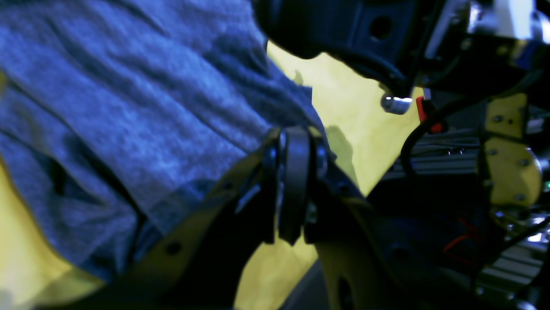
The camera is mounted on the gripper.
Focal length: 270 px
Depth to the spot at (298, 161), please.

9.1 cm from the camera.

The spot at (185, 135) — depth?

19.5 cm from the camera.

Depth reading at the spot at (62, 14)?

About 15.8 cm.

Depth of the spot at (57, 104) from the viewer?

I'd say 15.3 cm.

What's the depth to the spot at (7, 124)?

14.1 cm from the camera.

